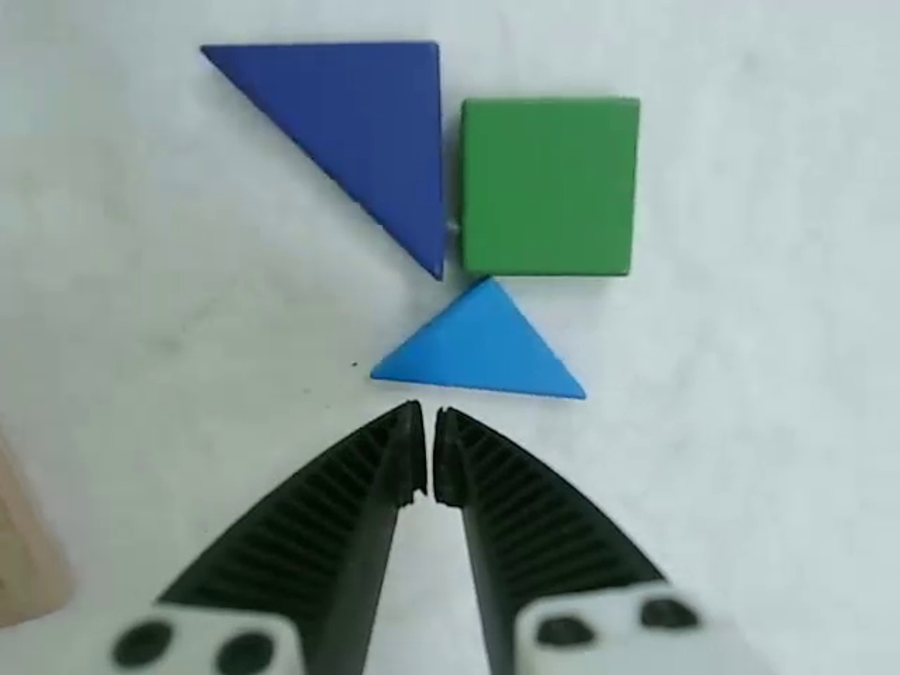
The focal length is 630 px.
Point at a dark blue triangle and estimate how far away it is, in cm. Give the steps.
Location: (353, 127)
Edges: (320, 165), (436, 44)
Apparent size = sqrt((436 - 320)^2 + (165 - 44)^2) = 168 px
Real size ≈ 3.4 cm
Depth = focal length * real size / apparent size = 630 * 3.4 / 168 = 12.8 cm
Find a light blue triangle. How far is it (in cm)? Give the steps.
Location: (478, 353)
Edges: (478, 388), (489, 279)
Apparent size = sqrt((489 - 478)^2 + (388 - 279)^2) = 110 px
Real size ≈ 2.4 cm
Depth = focal length * real size / apparent size = 630 * 2.4 / 110 = 13.7 cm
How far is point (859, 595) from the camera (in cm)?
15.4
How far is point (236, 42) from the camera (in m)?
0.14
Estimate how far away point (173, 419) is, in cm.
15.2
